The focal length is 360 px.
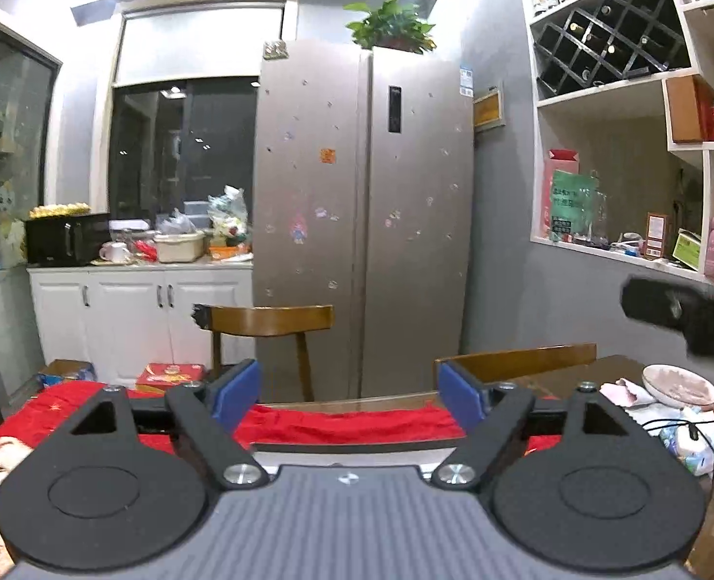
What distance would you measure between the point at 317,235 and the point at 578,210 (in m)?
0.985

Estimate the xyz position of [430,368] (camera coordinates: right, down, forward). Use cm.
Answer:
(34.6, 36.9, 165.2)

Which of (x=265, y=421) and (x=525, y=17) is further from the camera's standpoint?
(x=525, y=17)

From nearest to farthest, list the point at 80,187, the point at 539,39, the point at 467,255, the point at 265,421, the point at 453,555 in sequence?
the point at 453,555, the point at 265,421, the point at 539,39, the point at 467,255, the point at 80,187

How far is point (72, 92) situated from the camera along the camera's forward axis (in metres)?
1.560

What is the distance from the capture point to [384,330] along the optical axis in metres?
1.557

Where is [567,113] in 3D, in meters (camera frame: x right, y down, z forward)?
(0.788, -0.651, 1.071)

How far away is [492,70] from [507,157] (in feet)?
1.491

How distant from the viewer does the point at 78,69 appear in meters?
1.526

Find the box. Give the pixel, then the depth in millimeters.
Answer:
[341, 449], 430 millimeters

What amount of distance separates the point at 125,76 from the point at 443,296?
2.341 m

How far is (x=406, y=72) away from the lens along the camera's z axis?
4.353 feet

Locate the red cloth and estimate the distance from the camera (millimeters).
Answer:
[350,425], 527 millimeters

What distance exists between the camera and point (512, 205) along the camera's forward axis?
1.362m

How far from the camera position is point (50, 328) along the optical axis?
152.4 cm

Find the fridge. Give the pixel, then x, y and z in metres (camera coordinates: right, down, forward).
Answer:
(365, 218), at (0.036, -0.284, 1.438)

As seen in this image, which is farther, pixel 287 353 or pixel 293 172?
pixel 287 353

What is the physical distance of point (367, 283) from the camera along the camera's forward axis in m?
1.494

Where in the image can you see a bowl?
(680,393)

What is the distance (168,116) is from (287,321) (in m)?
1.711

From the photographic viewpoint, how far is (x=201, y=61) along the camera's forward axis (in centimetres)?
178.5
